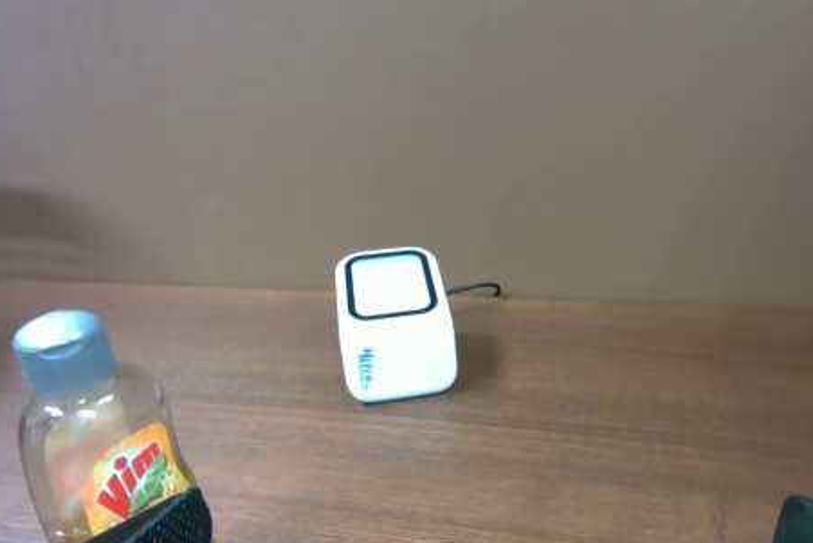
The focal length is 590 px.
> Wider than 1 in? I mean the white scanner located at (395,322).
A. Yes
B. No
A. Yes
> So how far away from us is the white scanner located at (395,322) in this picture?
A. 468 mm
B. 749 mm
A. 468 mm
